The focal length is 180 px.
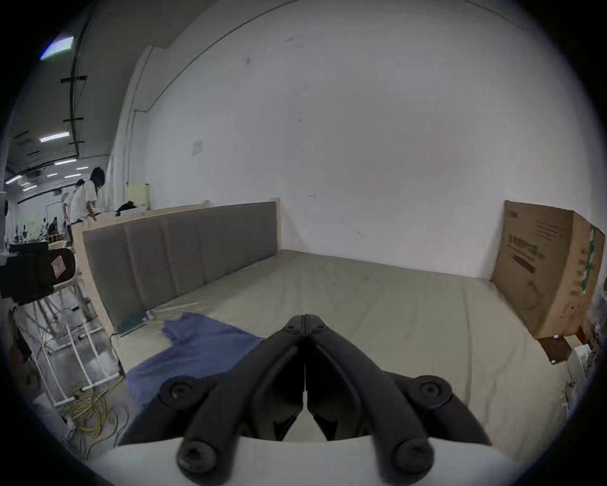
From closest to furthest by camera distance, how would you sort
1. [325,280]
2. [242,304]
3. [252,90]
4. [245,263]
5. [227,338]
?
[227,338] < [242,304] < [325,280] < [245,263] < [252,90]

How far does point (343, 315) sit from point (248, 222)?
71.7 centimetres

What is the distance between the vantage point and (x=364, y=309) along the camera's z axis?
0.597 m

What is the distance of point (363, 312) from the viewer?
583mm

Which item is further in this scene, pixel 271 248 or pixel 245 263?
pixel 271 248

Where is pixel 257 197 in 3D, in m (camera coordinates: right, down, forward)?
(-0.364, -0.362, 1.355)

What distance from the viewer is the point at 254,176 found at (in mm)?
1320

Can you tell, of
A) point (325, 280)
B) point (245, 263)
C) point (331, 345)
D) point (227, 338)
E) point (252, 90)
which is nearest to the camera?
point (331, 345)

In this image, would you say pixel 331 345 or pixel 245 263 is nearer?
pixel 331 345

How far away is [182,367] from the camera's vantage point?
312mm

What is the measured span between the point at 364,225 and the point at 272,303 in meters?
0.704

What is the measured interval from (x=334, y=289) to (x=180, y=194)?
2267 millimetres

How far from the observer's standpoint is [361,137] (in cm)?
90.7

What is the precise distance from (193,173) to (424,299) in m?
2.295

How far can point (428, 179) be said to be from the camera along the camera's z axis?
0.793 metres

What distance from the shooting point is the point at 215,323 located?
1.651 feet

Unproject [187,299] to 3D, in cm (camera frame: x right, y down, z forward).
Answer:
(-47.8, 23.2, 61.8)

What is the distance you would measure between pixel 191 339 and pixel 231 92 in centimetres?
195.7

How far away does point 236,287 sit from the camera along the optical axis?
75.8 cm

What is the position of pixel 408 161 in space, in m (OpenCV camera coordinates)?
(0.585, -0.454, 0.823)

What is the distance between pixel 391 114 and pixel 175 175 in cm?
249.3

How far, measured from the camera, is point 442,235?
82.4cm

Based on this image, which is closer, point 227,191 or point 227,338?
point 227,338
